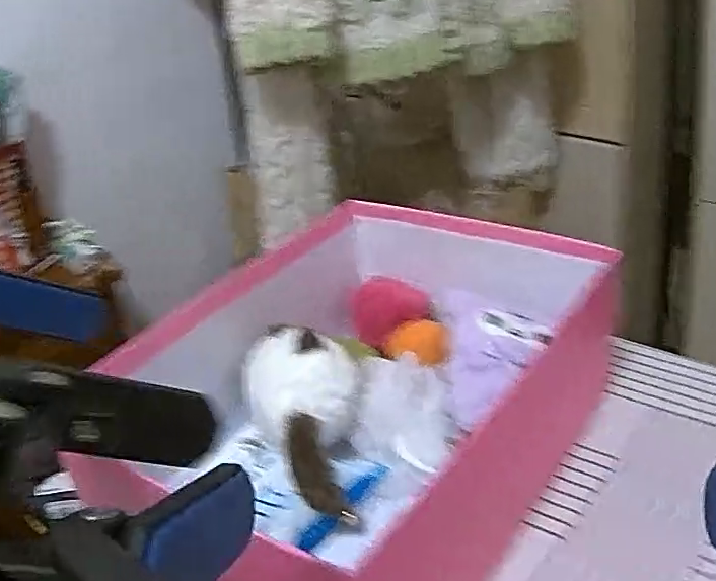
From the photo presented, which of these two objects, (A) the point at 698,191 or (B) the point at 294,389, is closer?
(B) the point at 294,389

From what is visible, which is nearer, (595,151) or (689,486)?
(689,486)

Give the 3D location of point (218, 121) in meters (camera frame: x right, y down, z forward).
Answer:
(-0.304, -0.358, 1.574)

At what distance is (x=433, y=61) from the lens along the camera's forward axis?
3.272 ft

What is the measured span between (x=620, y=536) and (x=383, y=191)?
1.310 m

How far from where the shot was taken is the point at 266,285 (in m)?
0.476

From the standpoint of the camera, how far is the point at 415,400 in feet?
1.367

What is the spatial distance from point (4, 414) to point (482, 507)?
0.811ft

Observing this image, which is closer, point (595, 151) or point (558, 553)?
point (558, 553)

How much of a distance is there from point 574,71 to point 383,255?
855 millimetres

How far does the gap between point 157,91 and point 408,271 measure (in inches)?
43.32

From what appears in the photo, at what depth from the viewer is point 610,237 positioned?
52.29 inches

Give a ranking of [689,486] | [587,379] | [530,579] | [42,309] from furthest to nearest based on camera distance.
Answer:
[587,379], [689,486], [530,579], [42,309]

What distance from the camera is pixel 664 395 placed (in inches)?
18.22

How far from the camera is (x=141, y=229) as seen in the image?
1520 mm

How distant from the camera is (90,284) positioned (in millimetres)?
1073

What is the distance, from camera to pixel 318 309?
52.7 centimetres

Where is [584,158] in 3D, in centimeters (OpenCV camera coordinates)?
(40.0, -23.8, 129.4)

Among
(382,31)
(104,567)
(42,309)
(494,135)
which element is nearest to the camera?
(104,567)

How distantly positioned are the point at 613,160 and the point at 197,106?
843 mm

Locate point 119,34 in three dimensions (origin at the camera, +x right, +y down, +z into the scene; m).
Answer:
(-0.475, -0.488, 1.361)

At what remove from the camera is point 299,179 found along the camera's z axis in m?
1.041

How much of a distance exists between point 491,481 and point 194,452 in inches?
7.66
